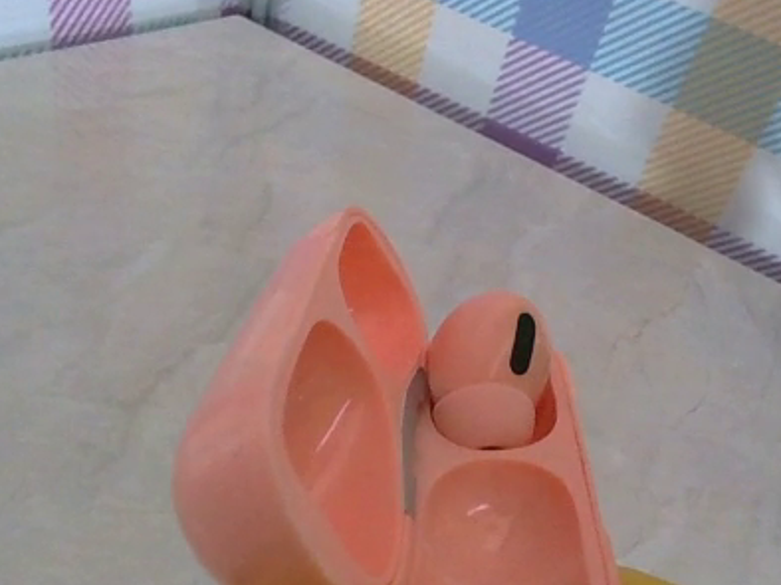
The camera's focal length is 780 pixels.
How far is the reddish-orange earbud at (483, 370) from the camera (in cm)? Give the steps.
Physical size ≈ 1.5 cm
Endpoints: (427, 370), (550, 370)
Size in pixels = 550 - 427 = 123 px
Distance = focal length × physical size / size in pixels = 780 × 1.5 / 123 = 9.5 cm
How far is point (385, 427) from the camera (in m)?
0.075
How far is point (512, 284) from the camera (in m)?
0.560
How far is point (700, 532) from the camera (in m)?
0.422
